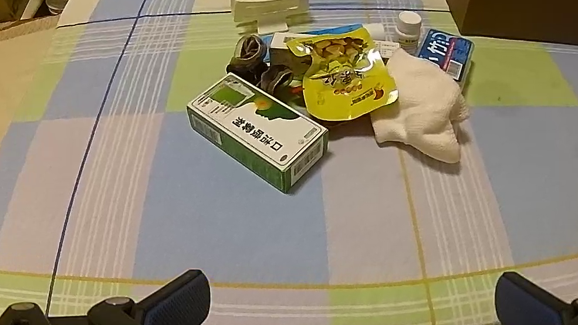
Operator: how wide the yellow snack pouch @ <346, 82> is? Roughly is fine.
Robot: A grasp on the yellow snack pouch @ <346, 82> requires a jaw opening of about 7 cm.
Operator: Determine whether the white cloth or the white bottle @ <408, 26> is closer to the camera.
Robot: Of the two, the white cloth and the white bottle @ <408, 26>, the one nearest the camera is the white cloth.
